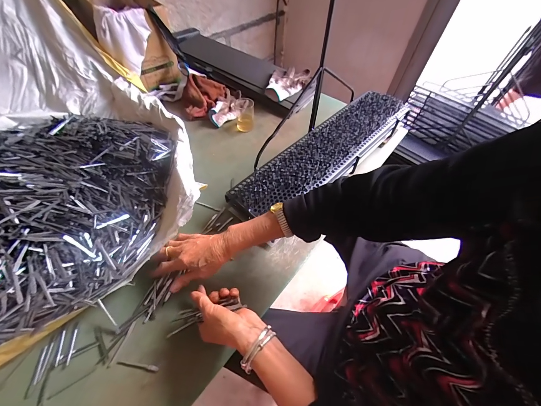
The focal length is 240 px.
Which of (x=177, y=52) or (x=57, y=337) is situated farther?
(x=177, y=52)

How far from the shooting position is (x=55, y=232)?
426 millimetres

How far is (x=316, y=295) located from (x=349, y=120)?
0.742 meters

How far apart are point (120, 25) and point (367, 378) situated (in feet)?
3.245

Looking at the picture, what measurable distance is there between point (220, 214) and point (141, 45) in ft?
1.937

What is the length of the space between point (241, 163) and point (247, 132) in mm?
136

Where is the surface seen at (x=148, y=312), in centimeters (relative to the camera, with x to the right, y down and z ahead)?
(-22.1, 19.8, 43.6)

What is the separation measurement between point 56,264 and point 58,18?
0.689m

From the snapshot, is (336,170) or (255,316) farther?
(336,170)

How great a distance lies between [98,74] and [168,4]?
0.584 meters

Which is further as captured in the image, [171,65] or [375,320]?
[171,65]

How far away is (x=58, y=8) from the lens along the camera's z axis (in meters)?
0.648

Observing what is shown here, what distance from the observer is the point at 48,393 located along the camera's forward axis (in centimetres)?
36.8

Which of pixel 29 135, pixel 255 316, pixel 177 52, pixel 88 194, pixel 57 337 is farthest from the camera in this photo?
pixel 177 52

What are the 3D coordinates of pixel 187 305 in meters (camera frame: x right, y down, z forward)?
(-0.155, 0.190, 0.448)

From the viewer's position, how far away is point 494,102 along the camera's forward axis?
1429mm

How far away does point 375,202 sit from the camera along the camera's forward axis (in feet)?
1.142

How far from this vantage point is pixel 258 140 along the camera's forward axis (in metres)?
0.730

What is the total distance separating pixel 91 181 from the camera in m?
0.535

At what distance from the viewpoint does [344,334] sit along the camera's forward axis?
43.6 cm

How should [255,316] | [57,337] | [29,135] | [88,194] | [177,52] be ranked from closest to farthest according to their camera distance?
1. [255,316]
2. [57,337]
3. [88,194]
4. [29,135]
5. [177,52]

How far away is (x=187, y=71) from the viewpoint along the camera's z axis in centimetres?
80.1

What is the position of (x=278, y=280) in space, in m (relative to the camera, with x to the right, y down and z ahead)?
(0.017, 0.160, 0.496)
